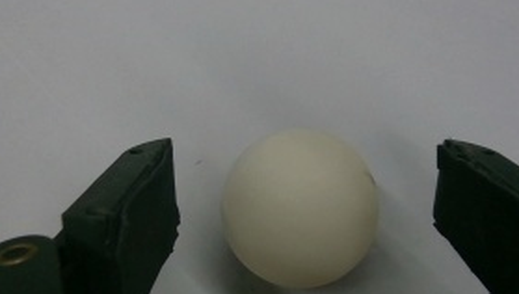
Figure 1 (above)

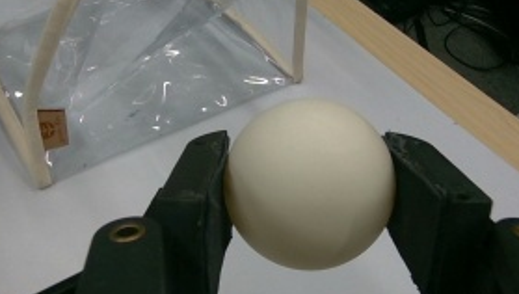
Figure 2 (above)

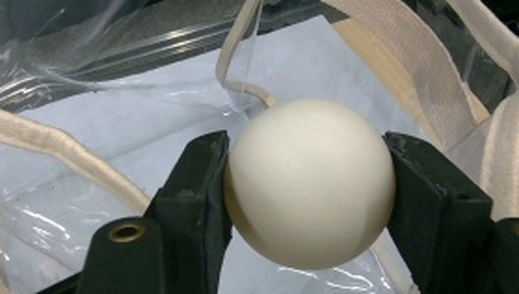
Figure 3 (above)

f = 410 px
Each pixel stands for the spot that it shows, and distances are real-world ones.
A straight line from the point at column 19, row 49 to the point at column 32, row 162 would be 14.5 centimetres long.
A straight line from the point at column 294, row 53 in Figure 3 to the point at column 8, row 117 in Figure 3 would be 30.9 centimetres long.
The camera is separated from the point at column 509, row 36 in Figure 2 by 155.3 centimetres.
